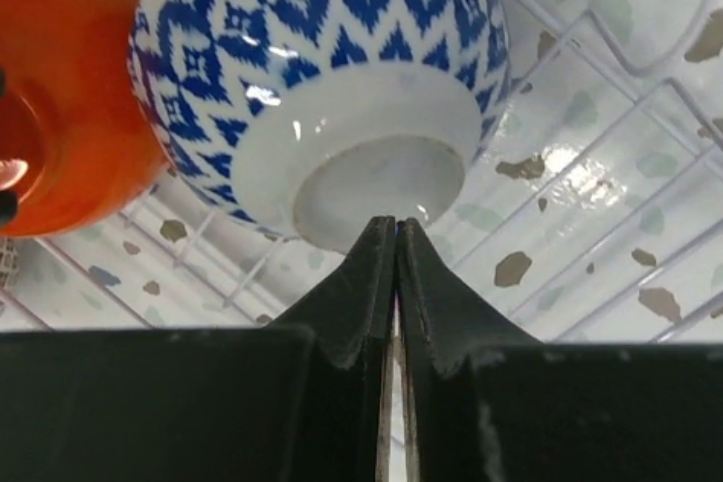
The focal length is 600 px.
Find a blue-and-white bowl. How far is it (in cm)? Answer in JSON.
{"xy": [319, 41], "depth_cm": 13.6}
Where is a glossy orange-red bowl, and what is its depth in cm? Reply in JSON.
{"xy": [28, 3], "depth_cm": 18.4}
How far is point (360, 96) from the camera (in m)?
0.139
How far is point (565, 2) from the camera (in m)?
0.213
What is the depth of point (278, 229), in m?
0.166
